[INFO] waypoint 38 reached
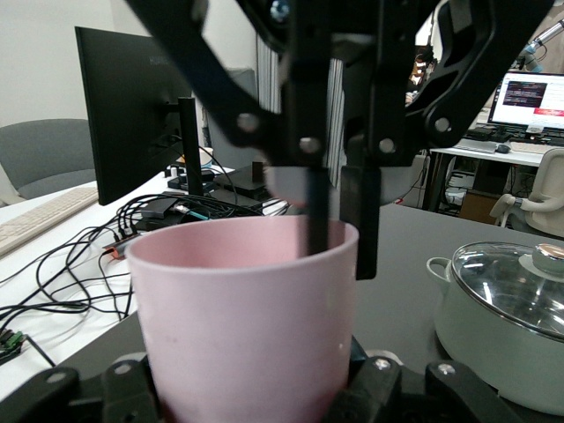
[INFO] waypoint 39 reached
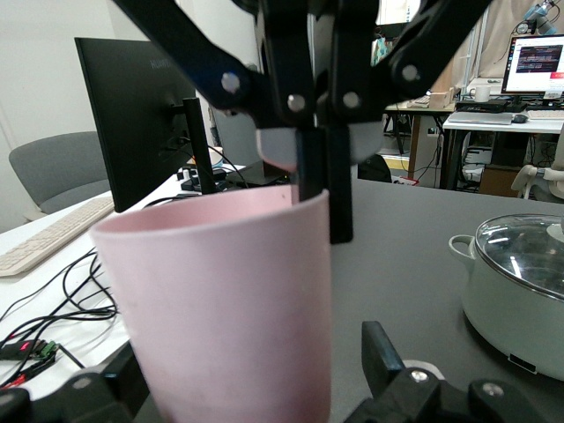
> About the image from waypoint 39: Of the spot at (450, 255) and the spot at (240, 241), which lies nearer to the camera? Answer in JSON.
{"value": "spot at (240, 241)"}
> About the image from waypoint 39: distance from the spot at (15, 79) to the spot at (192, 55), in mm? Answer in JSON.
{"value_mm": 2319}
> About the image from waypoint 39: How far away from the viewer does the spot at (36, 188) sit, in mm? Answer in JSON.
{"value_mm": 1506}
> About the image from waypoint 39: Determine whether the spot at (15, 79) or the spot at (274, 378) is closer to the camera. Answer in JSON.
{"value": "spot at (274, 378)"}
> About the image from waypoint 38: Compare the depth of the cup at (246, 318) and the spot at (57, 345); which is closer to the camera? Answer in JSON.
{"value": "cup at (246, 318)"}
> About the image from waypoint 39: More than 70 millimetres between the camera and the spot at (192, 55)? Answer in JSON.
{"value": true}
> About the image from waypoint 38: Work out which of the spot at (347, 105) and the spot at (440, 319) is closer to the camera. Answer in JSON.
{"value": "spot at (347, 105)"}
